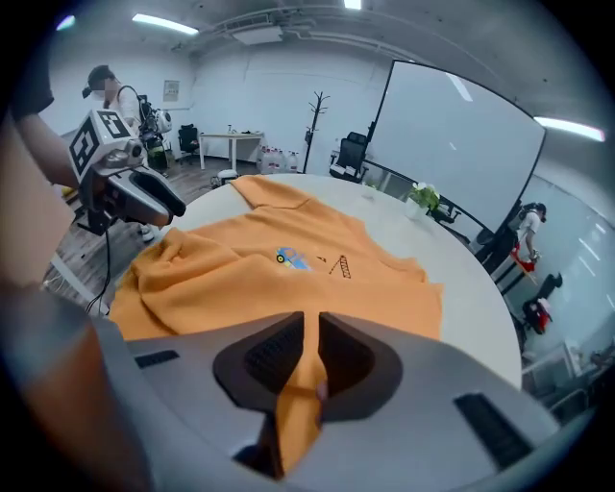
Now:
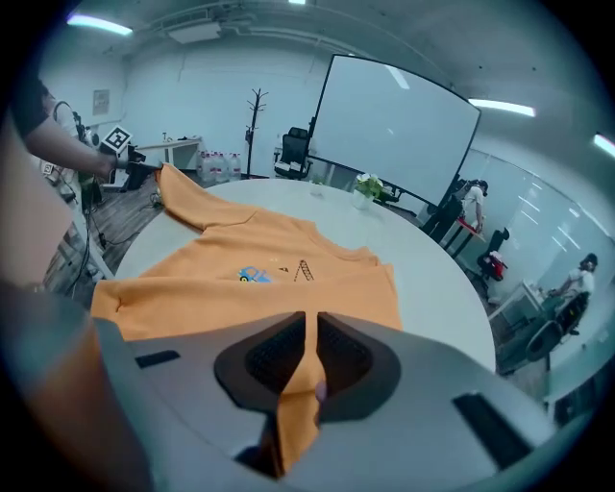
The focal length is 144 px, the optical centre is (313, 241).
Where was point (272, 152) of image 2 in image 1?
[329, 154]
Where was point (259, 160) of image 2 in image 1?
[316, 161]
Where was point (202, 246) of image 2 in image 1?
[249, 220]
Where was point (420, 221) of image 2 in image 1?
[473, 249]
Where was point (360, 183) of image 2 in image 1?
[416, 191]
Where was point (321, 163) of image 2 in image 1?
[377, 170]
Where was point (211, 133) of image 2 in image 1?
[272, 129]
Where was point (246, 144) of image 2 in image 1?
[305, 144]
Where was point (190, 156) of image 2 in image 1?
[252, 149]
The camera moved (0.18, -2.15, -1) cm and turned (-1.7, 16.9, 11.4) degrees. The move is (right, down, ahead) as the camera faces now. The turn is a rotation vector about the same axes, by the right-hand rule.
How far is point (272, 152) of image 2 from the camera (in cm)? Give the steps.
Match in image 1: (329, 154)
Lens distortion: too large to triangulate
Depth ≈ 248.2 cm
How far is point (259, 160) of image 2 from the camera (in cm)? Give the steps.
Match in image 1: (316, 161)
Lens distortion: too large to triangulate
Depth ≈ 254.8 cm
